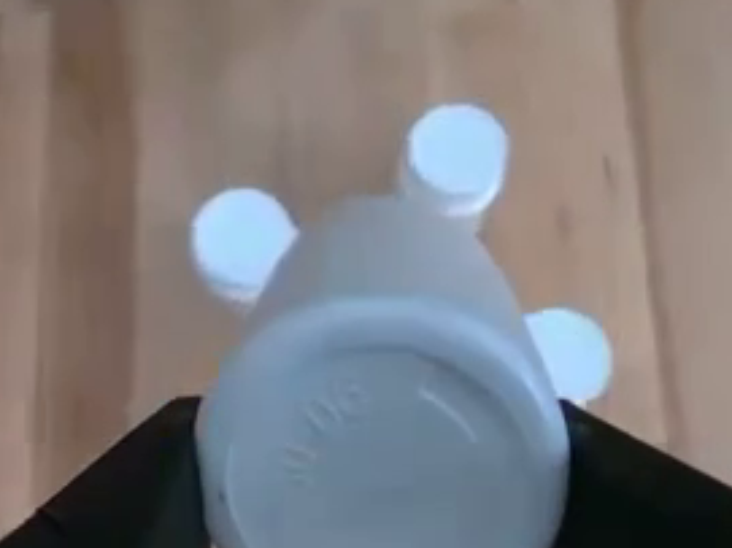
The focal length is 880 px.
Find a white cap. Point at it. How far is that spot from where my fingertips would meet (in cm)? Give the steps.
Where the fingertips would meet: pixel (383, 431), depth ≈ 10.9 cm
White cap: pixel (455, 149), depth ≈ 31.9 cm
Forward = object depth − fingertip depth = 31.9 − 10.9 = 21.0 cm
Right of the fingertips ≈ 4.6 cm
Down from the fingertips ≈ -6.7 cm
Straight-line distance = √(forward² + right² + down²) = √(21.0² + 4.6² + (-6.7)²) = 22.5 cm
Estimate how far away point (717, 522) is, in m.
0.07
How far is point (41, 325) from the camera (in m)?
0.38
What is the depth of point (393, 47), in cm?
40.6
